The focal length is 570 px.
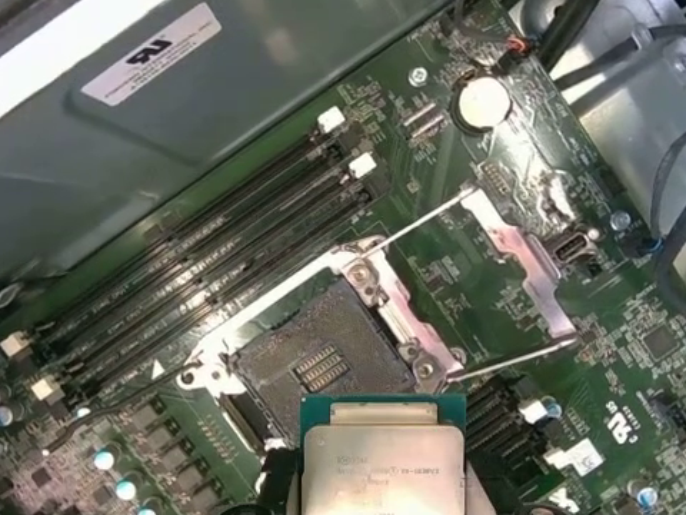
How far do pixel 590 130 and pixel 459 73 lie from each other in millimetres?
65

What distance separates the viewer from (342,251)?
229mm

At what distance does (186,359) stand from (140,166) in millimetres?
90

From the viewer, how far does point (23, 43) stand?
80 millimetres

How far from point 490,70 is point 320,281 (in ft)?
0.360

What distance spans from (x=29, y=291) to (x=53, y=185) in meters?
0.098

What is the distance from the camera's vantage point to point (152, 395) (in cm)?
23.5

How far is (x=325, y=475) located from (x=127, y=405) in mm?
123

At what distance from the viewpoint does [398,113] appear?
228 millimetres

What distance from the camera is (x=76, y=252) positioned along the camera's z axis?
0.229 meters

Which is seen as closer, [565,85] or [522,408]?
[522,408]

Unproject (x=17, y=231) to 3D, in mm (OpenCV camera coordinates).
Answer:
(-94, -8, 164)

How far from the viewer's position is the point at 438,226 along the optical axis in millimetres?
231

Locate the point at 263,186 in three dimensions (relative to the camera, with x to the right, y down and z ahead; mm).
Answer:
(-32, -29, 228)

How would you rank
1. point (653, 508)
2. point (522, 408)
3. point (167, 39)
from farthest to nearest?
point (653, 508) > point (522, 408) > point (167, 39)

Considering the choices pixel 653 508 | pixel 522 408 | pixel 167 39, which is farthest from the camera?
pixel 653 508

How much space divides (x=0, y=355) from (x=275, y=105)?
0.154m

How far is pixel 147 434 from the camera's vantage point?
0.230 m

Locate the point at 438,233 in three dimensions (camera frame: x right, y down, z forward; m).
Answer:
(0.039, -0.010, 0.231)

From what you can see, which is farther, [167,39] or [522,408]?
[522,408]

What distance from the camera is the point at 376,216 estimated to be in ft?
0.759

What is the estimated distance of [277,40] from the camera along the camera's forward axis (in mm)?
154

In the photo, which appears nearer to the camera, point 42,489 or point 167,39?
point 167,39
